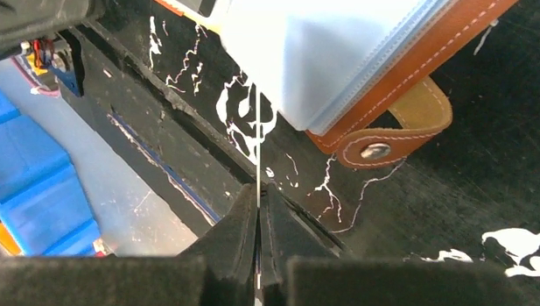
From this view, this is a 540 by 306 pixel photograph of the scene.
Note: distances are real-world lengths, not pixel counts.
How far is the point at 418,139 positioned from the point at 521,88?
0.03m

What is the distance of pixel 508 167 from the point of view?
13.1 centimetres

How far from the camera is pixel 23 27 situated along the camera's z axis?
0.17 metres

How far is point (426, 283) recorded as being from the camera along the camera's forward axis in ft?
0.11

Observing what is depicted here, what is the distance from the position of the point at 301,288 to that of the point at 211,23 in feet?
0.53

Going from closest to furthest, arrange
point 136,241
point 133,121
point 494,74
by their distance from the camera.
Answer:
point 494,74 < point 133,121 < point 136,241

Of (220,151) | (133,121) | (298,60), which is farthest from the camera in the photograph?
(133,121)

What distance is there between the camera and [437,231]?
0.17 metres

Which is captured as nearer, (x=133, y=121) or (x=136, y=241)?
(x=133, y=121)

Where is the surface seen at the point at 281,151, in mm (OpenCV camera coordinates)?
(6, -1, 210)

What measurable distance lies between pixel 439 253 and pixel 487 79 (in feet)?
0.28

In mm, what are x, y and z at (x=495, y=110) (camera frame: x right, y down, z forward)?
(74, -14, 124)

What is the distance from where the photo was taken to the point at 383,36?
12.1 centimetres

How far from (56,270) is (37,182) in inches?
22.17

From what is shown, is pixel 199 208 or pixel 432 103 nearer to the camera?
pixel 432 103

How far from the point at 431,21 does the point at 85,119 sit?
384mm

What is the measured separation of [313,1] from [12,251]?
24.71 inches

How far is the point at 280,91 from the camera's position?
0.535ft

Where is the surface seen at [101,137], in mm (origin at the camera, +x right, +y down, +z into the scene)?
(-179, -17, 398)

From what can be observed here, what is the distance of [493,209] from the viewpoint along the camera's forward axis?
144 mm

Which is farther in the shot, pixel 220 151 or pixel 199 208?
pixel 199 208

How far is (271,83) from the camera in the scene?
0.542ft

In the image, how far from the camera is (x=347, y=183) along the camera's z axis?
189mm
